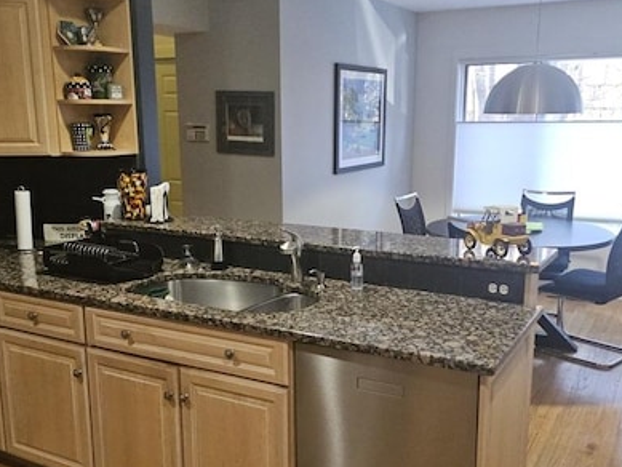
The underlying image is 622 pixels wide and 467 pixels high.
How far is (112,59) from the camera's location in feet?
11.6

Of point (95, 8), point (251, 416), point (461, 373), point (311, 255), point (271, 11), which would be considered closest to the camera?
point (461, 373)

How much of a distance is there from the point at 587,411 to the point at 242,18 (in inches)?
129

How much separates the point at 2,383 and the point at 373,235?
67.1 inches

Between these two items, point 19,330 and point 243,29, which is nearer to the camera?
point 19,330

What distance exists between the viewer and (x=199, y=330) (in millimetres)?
2299

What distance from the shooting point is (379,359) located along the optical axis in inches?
78.0

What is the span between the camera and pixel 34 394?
2.78 metres

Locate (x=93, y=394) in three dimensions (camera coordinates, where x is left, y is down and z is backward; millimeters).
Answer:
(839, 622, -2601)

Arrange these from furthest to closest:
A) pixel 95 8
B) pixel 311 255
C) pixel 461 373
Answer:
pixel 95 8, pixel 311 255, pixel 461 373

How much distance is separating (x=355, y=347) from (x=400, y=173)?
477cm

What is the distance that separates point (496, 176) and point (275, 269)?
162 inches

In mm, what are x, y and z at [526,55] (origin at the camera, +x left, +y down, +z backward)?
(-1932, -1589, -6096)

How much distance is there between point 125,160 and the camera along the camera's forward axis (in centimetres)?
372

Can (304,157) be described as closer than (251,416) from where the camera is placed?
No

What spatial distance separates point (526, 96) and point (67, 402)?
10.4ft

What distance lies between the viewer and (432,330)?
82.0 inches

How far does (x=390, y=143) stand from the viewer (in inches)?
250

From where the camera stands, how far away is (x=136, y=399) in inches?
97.9

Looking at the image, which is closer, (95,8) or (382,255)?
(382,255)

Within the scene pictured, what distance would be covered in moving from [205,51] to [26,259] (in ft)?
7.47

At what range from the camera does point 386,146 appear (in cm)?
621

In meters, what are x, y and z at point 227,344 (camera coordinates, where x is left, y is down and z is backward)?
(0.28, 0.37, -2.24)
